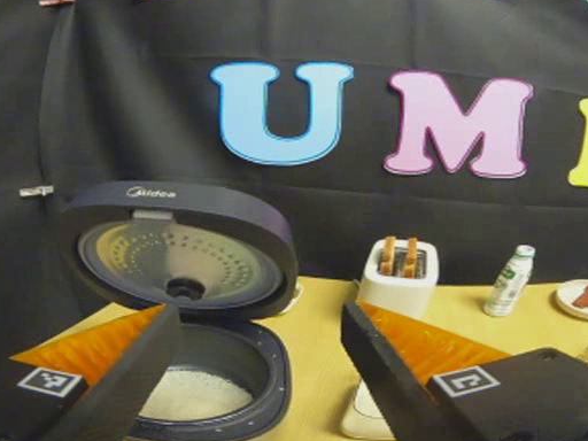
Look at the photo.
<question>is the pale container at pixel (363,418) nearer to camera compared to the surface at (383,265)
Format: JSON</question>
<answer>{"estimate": true}</answer>
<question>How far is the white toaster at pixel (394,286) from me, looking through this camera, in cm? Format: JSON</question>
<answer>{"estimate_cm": 59.3}</answer>
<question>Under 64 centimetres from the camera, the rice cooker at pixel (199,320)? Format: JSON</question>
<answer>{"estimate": true}</answer>
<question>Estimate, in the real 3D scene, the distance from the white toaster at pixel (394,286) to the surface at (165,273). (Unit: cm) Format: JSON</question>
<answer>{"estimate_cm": 37.6}</answer>
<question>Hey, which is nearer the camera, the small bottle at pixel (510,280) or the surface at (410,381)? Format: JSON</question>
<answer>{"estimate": "surface at (410,381)"}</answer>
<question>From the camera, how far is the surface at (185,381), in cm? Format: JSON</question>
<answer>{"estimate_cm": 44.3}</answer>
